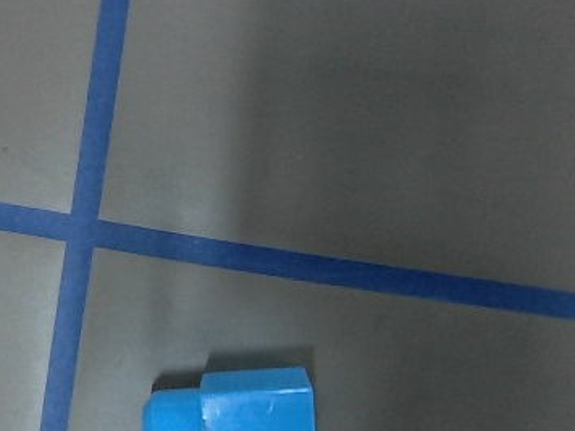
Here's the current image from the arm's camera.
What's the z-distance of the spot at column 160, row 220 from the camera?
0.262 m

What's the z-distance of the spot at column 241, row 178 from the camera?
0.264 m

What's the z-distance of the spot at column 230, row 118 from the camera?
0.263 m

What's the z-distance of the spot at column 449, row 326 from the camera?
0.271 m

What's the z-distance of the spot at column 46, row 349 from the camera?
0.260 m

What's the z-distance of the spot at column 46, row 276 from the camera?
0.259 m

